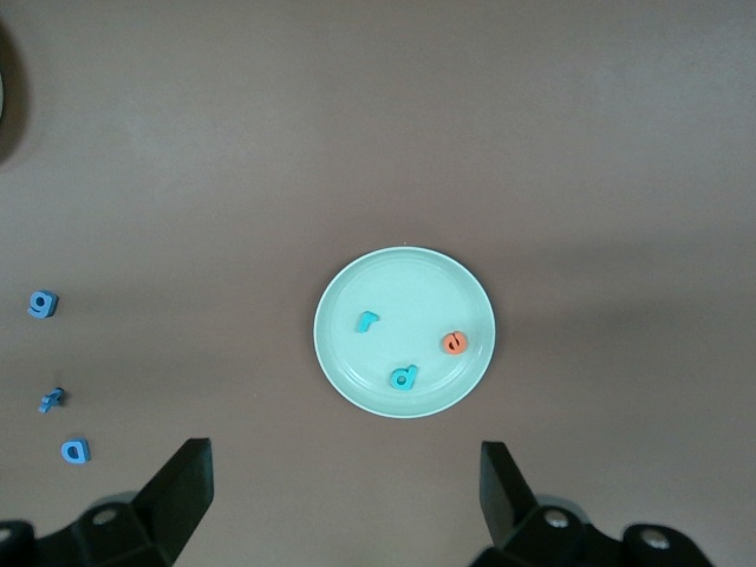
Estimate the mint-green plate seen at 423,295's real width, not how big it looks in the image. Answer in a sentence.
My estimate is 7.8 in.
